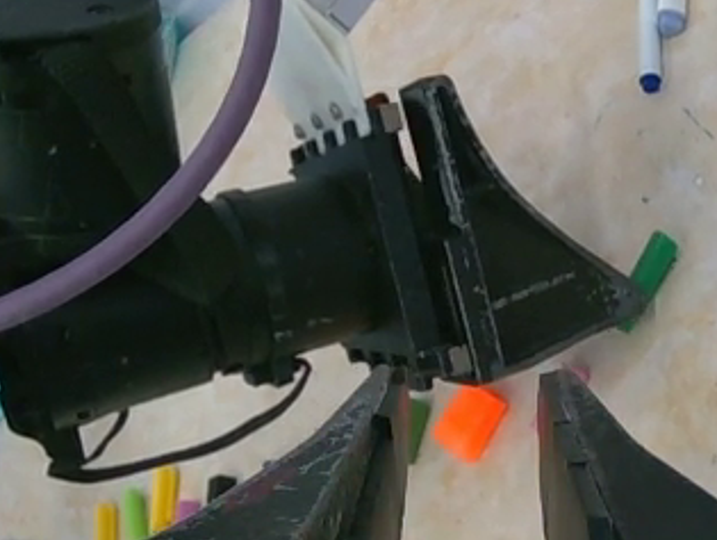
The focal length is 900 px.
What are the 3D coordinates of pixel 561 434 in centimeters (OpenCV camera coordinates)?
(2.6, 2.1, 11.3)

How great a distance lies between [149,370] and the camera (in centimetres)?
26.6

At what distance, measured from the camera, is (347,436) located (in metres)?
0.116

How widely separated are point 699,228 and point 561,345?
8.3cm

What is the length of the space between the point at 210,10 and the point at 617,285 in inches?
25.33

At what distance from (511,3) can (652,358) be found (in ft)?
0.812

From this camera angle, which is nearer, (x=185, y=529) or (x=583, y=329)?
(x=185, y=529)

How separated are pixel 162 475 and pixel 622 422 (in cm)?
33.9

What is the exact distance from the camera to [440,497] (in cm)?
39.8

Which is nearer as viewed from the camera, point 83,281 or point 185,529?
point 185,529

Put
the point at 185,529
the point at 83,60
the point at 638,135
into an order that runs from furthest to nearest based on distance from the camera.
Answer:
1. the point at 638,135
2. the point at 83,60
3. the point at 185,529

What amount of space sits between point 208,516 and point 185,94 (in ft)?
2.518

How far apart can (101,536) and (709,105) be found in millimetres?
475

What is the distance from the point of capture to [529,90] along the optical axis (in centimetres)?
45.7

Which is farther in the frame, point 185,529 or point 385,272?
point 385,272

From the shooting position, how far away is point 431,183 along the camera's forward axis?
28.9cm

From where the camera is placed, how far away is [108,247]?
229 millimetres

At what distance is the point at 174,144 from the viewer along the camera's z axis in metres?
0.248

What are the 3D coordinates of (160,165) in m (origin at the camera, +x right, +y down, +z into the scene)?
(-0.050, -0.027, 0.242)

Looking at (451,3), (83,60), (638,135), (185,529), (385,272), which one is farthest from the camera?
(451,3)

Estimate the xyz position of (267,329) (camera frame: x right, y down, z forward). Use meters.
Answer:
(-0.026, 0.018, 0.275)

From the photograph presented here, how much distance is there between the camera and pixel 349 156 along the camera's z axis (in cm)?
28.9

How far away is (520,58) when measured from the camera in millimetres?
472
